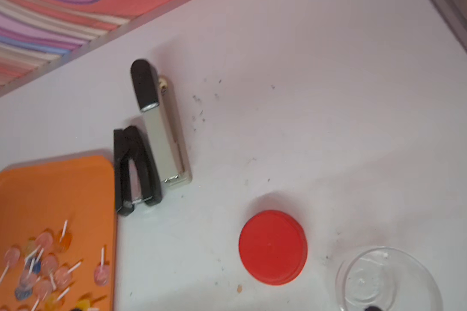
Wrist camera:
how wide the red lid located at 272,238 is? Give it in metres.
0.069 m.
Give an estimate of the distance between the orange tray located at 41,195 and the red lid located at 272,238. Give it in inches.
13.4 in.
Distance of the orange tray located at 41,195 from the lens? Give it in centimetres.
41.9 cm.
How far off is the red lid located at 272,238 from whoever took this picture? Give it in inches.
11.7 in.
